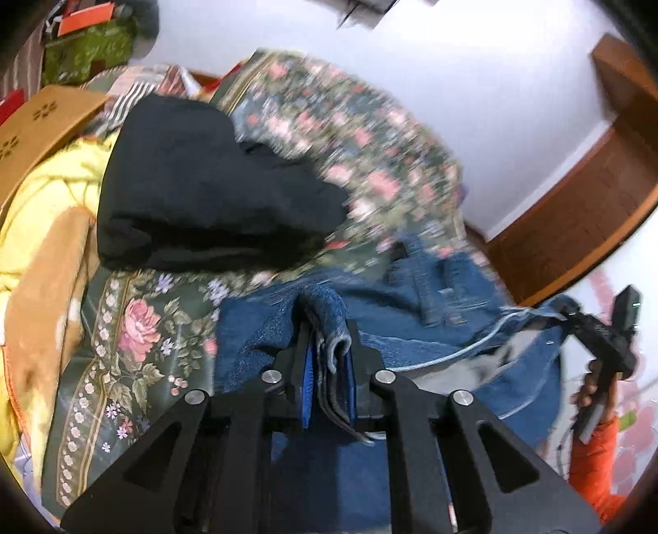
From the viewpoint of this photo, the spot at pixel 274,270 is 26.9 centimetres away.
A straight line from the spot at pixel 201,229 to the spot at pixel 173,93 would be 69.9 centimetres long.
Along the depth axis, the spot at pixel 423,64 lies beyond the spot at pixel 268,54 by 54.5 centimetres.
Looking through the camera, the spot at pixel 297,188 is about 27.1 centimetres away.
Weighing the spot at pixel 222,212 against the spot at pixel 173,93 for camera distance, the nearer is the spot at pixel 222,212.
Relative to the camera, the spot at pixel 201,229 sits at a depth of 20.6 centimetres.
